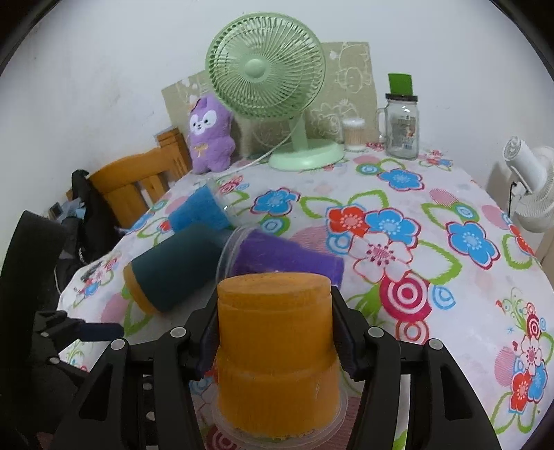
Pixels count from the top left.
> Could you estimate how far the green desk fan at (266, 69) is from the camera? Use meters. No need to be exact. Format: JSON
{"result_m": 0.26}
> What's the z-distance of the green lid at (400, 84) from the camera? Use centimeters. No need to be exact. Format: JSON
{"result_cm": 29}
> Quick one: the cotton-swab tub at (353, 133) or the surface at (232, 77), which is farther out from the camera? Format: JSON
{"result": "cotton-swab tub at (353, 133)"}
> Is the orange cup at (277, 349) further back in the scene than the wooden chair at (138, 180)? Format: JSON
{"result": false}
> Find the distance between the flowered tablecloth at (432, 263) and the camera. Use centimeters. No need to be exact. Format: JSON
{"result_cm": 17}
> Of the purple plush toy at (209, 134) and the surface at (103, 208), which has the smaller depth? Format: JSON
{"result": "purple plush toy at (209, 134)"}
